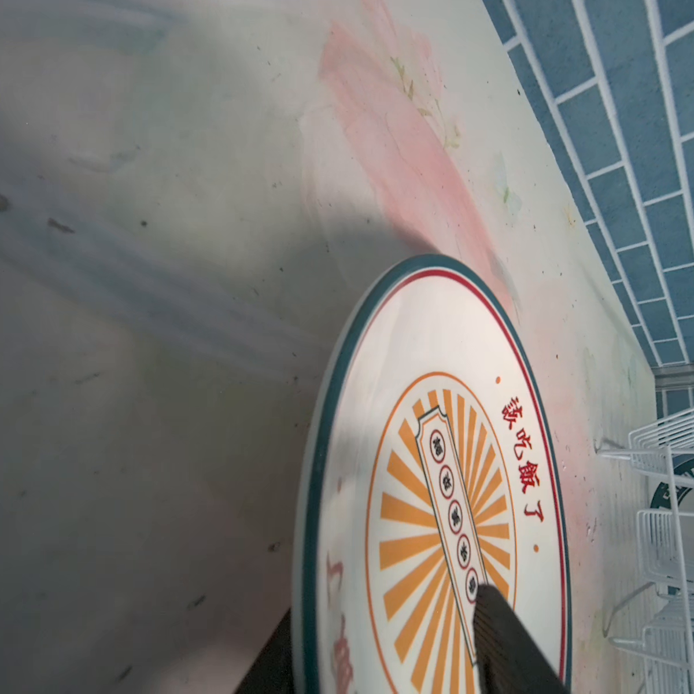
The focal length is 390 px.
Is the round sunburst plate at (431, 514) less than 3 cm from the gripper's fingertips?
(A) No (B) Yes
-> (A) No
